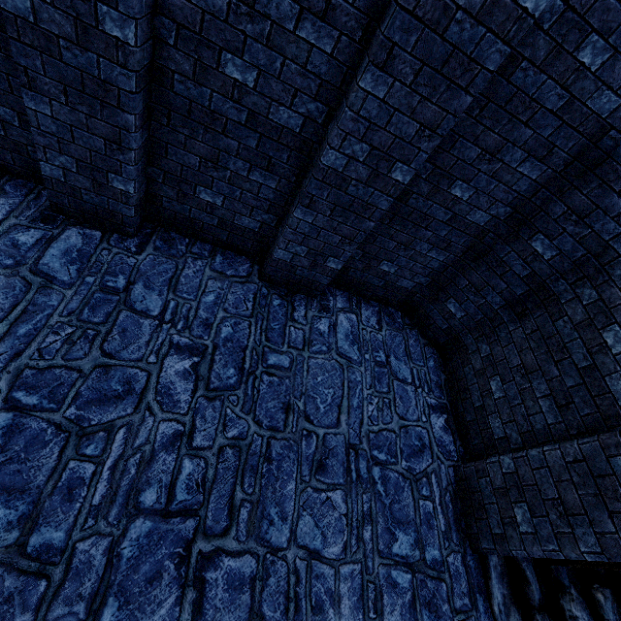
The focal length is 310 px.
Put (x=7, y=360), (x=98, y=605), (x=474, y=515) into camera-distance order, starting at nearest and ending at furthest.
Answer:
(x=98, y=605)
(x=7, y=360)
(x=474, y=515)

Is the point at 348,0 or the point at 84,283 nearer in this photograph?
the point at 348,0

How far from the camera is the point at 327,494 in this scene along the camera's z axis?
11.5ft

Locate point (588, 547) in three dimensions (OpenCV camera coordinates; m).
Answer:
(2.58, 2.21, 2.89)

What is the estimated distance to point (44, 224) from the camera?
3.78 metres

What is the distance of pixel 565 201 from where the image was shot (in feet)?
12.3

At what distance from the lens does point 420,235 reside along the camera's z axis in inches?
175

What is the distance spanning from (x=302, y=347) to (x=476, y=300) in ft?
9.33

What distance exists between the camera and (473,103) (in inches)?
122

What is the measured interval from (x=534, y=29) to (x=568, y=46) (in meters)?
0.37

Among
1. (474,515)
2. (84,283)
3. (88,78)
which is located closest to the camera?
(88,78)

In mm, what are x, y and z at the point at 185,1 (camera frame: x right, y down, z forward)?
(-1043, -2585, 2598)

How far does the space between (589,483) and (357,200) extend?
3.71 metres

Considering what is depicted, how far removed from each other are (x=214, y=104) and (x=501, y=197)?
353 cm

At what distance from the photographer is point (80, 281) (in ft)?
11.8

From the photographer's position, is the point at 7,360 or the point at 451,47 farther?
the point at 7,360

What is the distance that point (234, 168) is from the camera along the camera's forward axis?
3746 mm

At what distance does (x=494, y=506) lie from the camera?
12.3 ft

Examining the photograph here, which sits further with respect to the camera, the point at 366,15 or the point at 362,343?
the point at 362,343

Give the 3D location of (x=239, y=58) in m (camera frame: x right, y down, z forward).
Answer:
(-0.66, -2.35, 2.89)

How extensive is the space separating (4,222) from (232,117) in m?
2.91

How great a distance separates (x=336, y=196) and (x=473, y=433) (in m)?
3.93

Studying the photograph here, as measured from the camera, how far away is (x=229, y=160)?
367 centimetres
